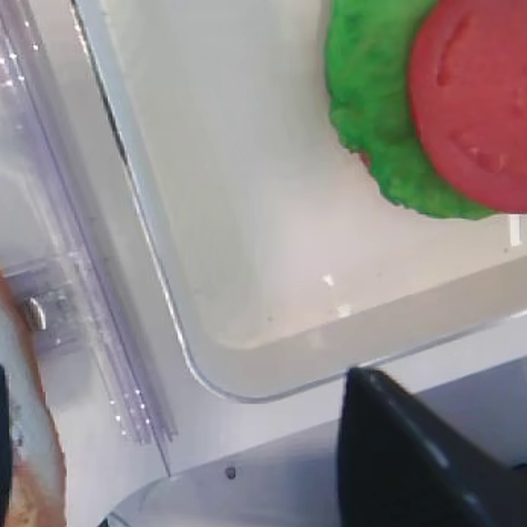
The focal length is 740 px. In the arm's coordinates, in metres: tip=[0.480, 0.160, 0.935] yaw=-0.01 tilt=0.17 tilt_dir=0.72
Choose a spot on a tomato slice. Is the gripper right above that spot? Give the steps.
Tomato slice: pixel (526, 82)
Spot straight below the gripper: (115, 196)
Gap right in the image ≈ 0.130 m
Gap up in the image ≈ 0.040 m
Image right, in the arm's axes = (cos(yaw), sin(yaw)) = (cos(-0.01), sin(-0.01)) = (1.000, -0.010)
Image up, in the arm's axes = (-sin(yaw), cos(yaw)) = (0.010, 1.000)
Move = gap right · image right + gap up · image up = 0.130 · (1.000, -0.010) + 0.040 · (0.010, 1.000) = (0.130, 0.039) m
Target = tip + move = (0.480, 0.160) + (0.130, 0.039) = (0.610, 0.199) m
Distance to move = √(0.130² + 0.039²) = 0.136 m
Lined up (within 0.02 m)? 0.136 ≥ 0.02, so no
